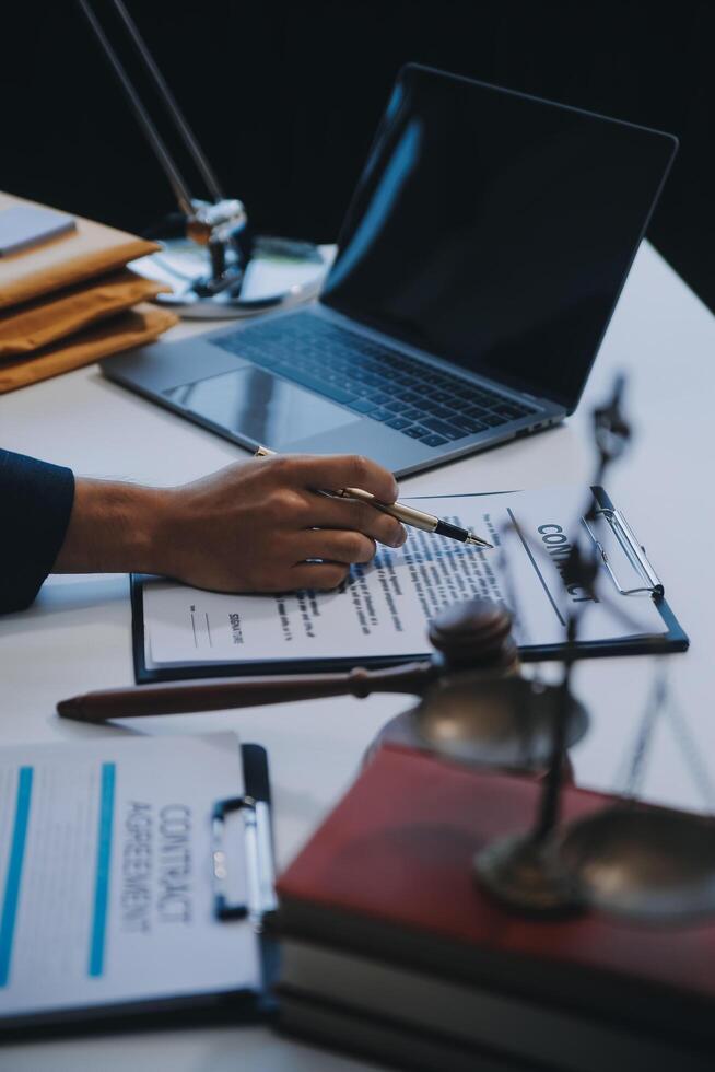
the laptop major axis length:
35.2 cm.
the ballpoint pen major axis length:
13.7 cm.
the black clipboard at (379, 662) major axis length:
27.0 cm.
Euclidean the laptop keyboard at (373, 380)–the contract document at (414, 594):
27.9 cm.
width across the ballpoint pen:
0.9 cm.
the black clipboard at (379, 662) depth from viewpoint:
94.1 cm.
